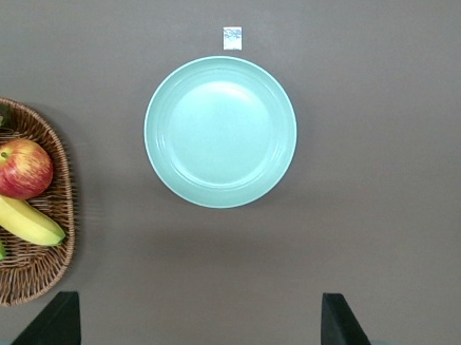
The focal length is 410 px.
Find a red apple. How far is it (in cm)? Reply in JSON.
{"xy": [17, 168], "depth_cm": 48.4}
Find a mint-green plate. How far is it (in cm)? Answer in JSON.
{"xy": [221, 127], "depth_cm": 54.8}
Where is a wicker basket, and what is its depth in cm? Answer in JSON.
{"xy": [31, 268], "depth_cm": 56.0}
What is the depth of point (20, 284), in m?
0.555
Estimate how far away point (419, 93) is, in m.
0.551
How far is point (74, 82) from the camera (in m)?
0.546
